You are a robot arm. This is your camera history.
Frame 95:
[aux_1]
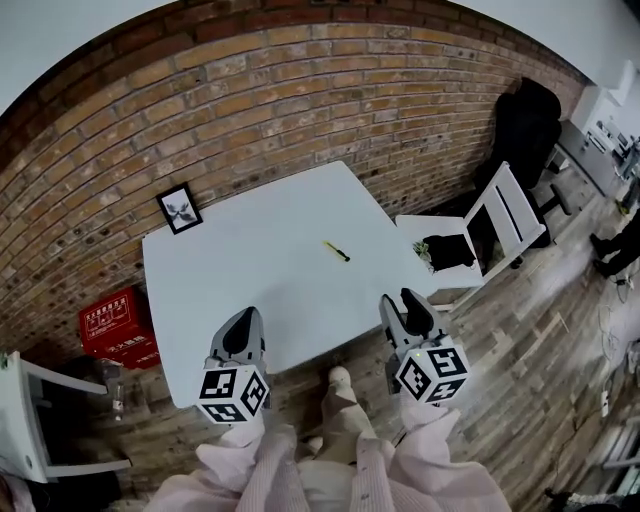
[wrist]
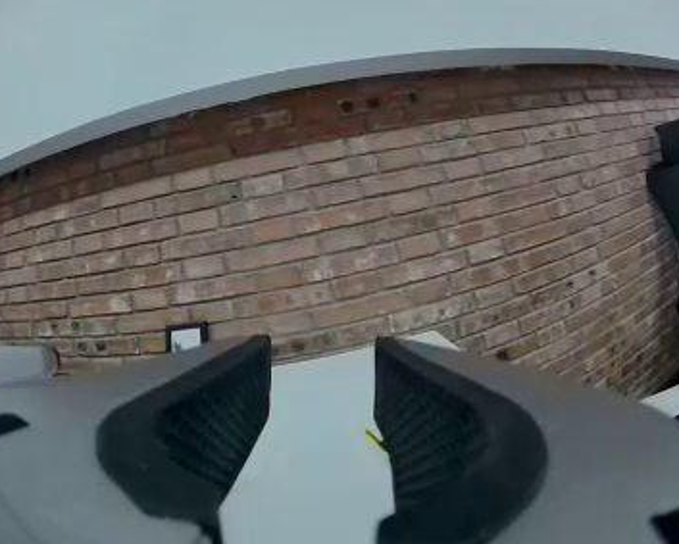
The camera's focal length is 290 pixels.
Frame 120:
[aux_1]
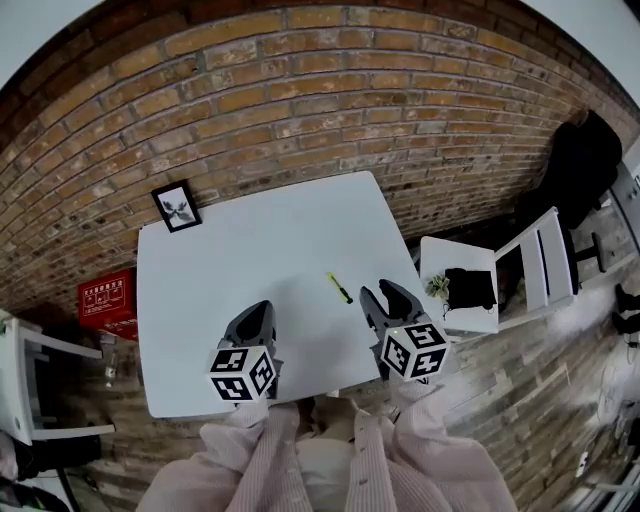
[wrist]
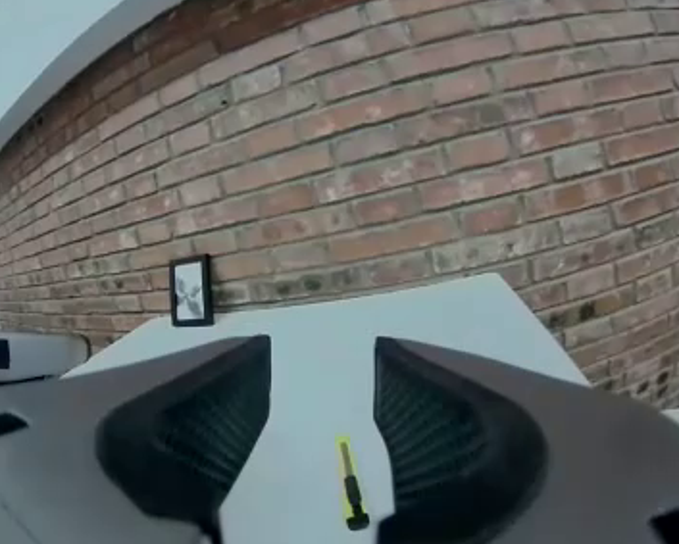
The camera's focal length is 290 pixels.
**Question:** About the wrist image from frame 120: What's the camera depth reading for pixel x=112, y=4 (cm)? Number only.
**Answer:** 30.8

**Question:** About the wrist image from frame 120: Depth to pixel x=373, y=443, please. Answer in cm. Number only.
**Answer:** 26.4

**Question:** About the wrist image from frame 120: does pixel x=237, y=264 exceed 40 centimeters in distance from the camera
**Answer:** yep

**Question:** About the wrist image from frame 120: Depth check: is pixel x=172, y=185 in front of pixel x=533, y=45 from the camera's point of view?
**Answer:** nope

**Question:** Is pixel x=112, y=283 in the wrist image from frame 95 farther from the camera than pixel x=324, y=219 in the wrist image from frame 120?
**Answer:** yep

